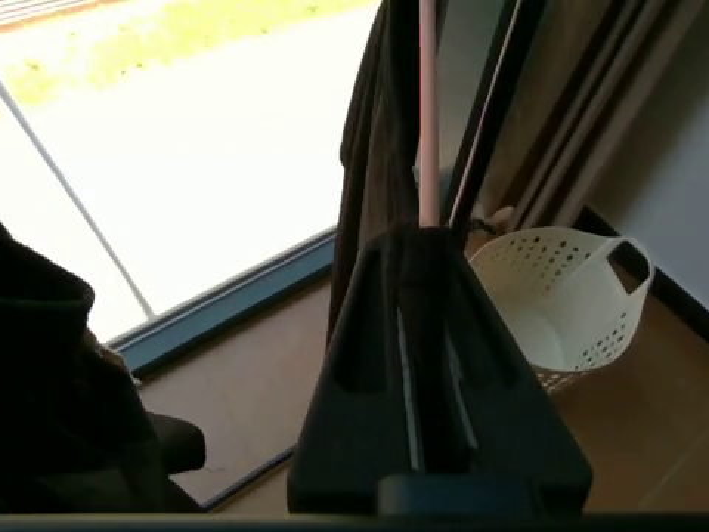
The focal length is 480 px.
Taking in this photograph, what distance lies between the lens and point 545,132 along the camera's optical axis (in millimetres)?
1208

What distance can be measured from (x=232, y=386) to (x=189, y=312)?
0.250m

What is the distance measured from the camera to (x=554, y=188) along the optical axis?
4.339ft

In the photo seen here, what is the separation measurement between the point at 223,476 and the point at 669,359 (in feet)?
4.115

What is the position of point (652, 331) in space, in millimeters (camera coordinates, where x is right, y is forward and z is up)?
(891, 1381, -197)

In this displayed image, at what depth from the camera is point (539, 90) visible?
3.666 feet

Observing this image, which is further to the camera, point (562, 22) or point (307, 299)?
point (307, 299)

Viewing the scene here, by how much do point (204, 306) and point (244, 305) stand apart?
0.113m

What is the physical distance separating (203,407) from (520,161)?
105.4 centimetres

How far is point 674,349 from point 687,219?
0.385m

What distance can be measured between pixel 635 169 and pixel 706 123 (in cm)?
23.0

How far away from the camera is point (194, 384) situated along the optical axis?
1.241 m

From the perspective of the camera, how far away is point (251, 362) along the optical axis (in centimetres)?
128.0

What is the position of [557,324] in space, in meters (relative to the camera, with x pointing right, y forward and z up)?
(0.569, 1.309, -0.163)

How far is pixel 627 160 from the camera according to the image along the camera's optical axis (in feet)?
4.363

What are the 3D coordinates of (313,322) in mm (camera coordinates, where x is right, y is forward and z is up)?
(-113, 1355, -160)

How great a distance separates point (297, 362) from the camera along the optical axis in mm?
1284

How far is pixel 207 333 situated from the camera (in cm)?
130.1

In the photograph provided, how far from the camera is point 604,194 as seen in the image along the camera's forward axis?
144.7 centimetres
